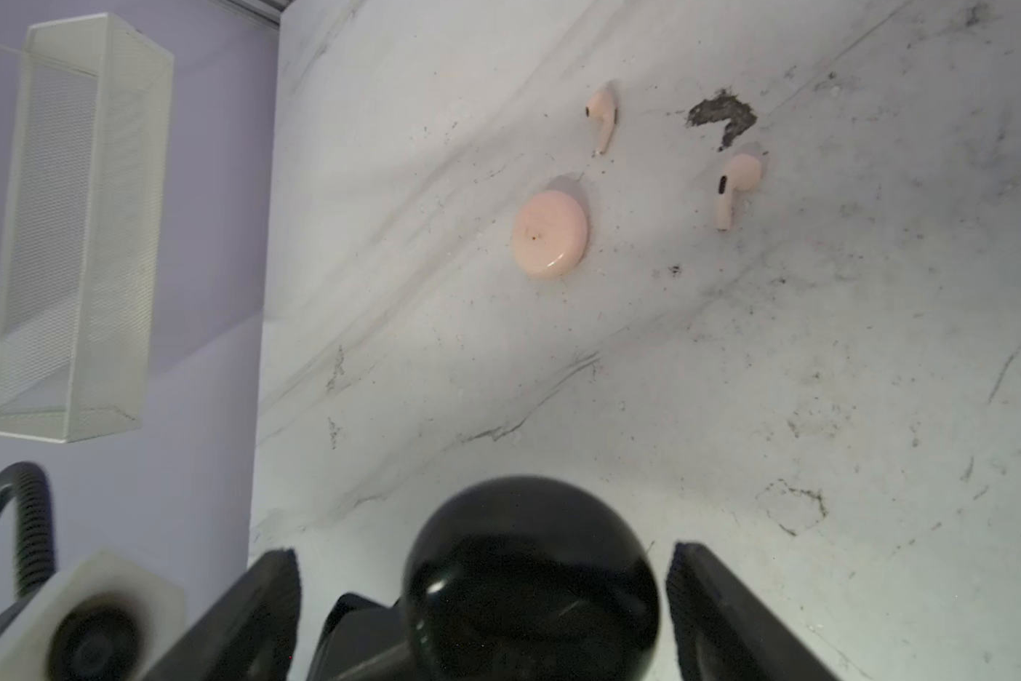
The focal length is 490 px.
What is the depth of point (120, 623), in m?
0.111
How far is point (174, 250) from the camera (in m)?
0.571
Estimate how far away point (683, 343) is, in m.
0.243
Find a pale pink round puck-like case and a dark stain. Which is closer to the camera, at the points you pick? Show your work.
Pale pink round puck-like case: at (549, 233), depth ~ 28.2 cm
Dark stain: at (724, 110), depth ~ 23.9 cm
Compare the depths: 23.9 < 28.2
Closer: dark stain
